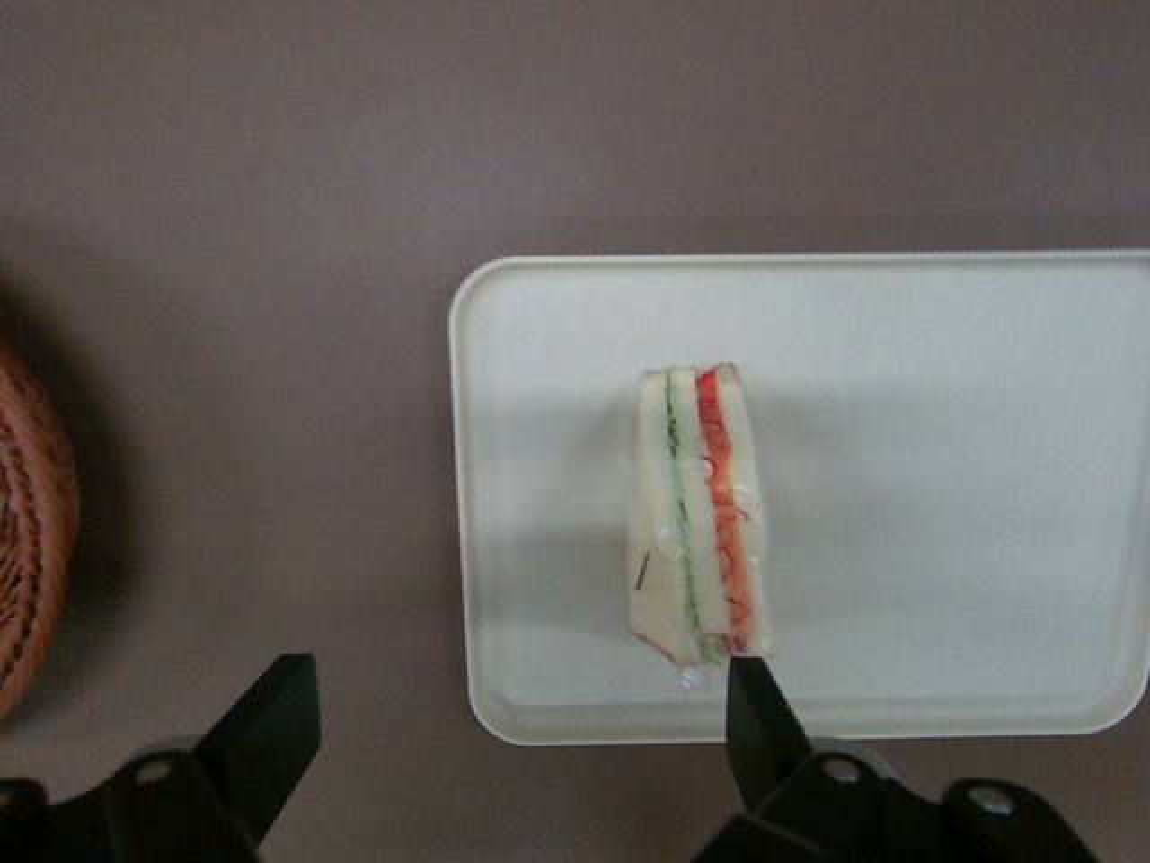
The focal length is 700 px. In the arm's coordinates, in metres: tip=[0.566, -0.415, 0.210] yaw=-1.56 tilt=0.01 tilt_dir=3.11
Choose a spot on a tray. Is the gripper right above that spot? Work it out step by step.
Tray: at (953, 403)
Going straight down, the gripper lands at: (554, 470)
Gap right in the picture: about 0.208 m
Gap up in the picture: about 0.033 m
Picture right, in the arm's axes = (cos(yaw), sin(yaw)) = (cos(-1.56), sin(-1.56)) = (0.011, -1.000)
Picture up, in the arm's axes = (-sin(yaw), cos(yaw)) = (1.000, 0.011)
Move = gap right * picture right + gap up * picture up = 0.208 * (0.011, -1.000) + 0.033 * (1.000, 0.011) = (0.035, -0.208) m
Goal = tip + move = (0.566, -0.415) + (0.035, -0.208) = (0.601, -0.623) m
Distance to move = sqrt(0.035^2 + (-0.208)^2) = 0.211 m
Lined up (within 0.02 m)? 0.211 >= 0.02, so no
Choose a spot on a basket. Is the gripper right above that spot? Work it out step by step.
Basket: at (38, 466)
Going straight down, the gripper lands at: (554, 470)
Gap right in the picture: about -0.228 m
Gap up in the picture: about 0.017 m
Picture right, in the arm's axes = (cos(yaw), sin(yaw)) = (cos(-1.56), sin(-1.56)) = (0.011, -1.000)
Picture up, in the arm's axes = (-sin(yaw), cos(yaw)) = (1.000, 0.011)
Move = gap right * picture right + gap up * picture up = -0.228 * (0.011, -1.000) + 0.017 * (1.000, 0.011) = (0.014, 0.228) m
Goal = tip + move = (0.566, -0.415) + (0.014, 0.228) = (0.580, -0.187) m
Distance to move = sqrt(0.014^2 + 0.228^2) = 0.228 m
Lined up (within 0.02 m)? 0.228 >= 0.02, so no
